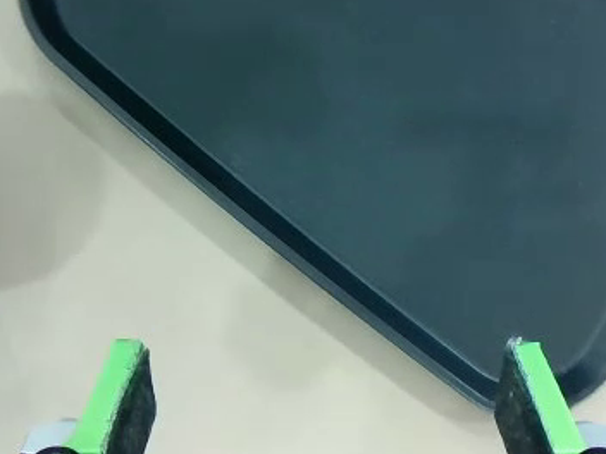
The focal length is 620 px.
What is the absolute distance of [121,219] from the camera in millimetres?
254

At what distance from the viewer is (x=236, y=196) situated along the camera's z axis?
0.26 meters

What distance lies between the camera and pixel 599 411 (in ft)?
0.95

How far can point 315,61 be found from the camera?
26.8 centimetres

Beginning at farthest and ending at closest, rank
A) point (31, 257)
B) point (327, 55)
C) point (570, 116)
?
point (570, 116) → point (327, 55) → point (31, 257)

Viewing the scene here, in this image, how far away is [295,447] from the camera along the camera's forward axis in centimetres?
26.2

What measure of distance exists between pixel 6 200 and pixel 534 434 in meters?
0.22

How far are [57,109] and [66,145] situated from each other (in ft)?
0.05

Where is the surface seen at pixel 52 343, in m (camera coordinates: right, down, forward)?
(-0.106, 0.051, 0.247)

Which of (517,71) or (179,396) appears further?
(517,71)

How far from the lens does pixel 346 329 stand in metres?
0.27

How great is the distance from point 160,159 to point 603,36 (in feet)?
0.78

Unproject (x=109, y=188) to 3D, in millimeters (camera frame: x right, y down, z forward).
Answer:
(-82, -15, 254)

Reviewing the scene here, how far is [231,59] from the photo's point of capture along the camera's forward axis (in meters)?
0.26

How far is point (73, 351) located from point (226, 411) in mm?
70

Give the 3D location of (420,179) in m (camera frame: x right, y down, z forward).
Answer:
(0.053, -0.021, 0.273)

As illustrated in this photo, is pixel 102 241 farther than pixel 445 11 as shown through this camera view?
No

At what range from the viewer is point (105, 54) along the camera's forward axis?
0.830 feet

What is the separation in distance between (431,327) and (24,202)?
0.18 meters

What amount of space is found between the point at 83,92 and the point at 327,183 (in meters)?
0.11

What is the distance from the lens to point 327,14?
0.27 m

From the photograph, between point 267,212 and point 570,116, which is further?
point 570,116

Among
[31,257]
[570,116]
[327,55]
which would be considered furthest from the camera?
[570,116]
